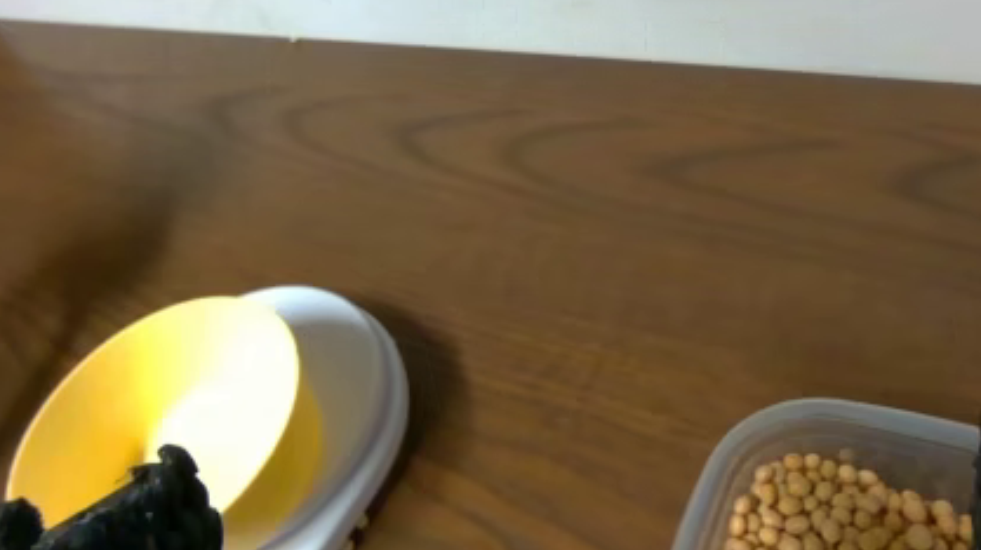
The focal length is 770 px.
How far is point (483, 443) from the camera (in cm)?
35.3
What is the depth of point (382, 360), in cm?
35.6
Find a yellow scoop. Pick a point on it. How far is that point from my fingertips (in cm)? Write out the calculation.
Where the fingertips would meet: at (567, 514), depth ≈ 9.5 cm
Yellow scoop: at (187, 381), depth ≈ 34.0 cm
Forward = object depth - fingertip depth = 34.0 - 9.5 = 24.5 cm
Right of the fingertips ≈ -17.1 cm
Down from the fingertips ≈ 3.1 cm
Total distance = √(forward² + right² + down²) = √(24.5² + (-17.1)² + 3.1²) = 30.0 cm
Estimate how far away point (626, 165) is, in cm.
46.6
